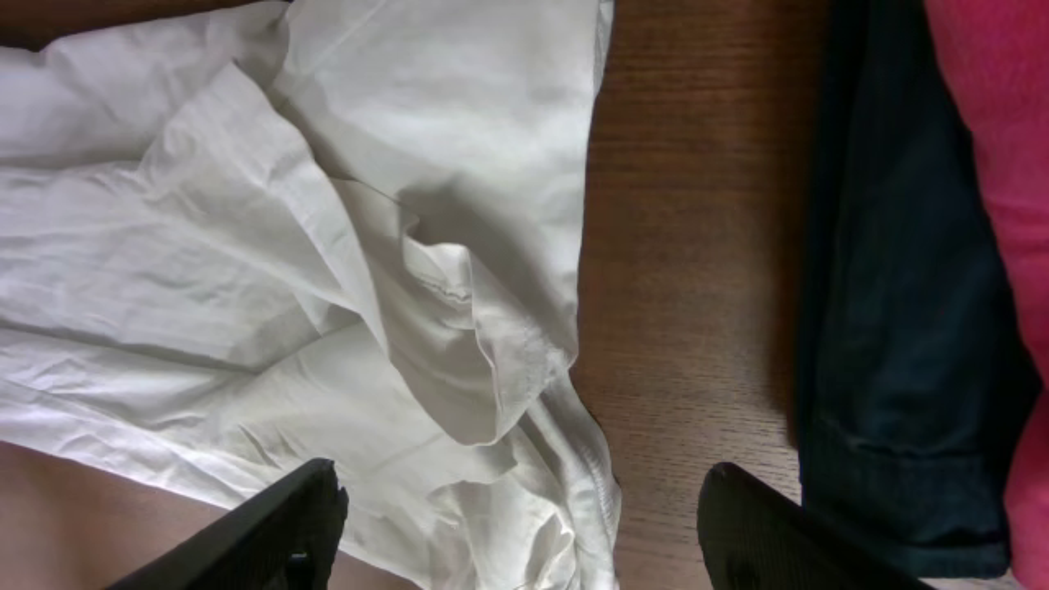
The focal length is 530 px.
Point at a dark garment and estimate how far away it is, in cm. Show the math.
Position in the image: (920, 385)
Opposite edges: (805, 288), (1008, 288)
Apparent size = 1008 - 805 = 203 px
Physical size ≈ 5.4 cm
Distance from the camera = focal length × physical size / apparent size = 530 × 5.4 / 203 = 14.1 cm
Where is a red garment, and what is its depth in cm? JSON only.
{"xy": [989, 33], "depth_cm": 8.8}
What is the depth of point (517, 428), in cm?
19.2
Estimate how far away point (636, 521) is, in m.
0.24
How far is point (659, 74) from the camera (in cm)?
17.6
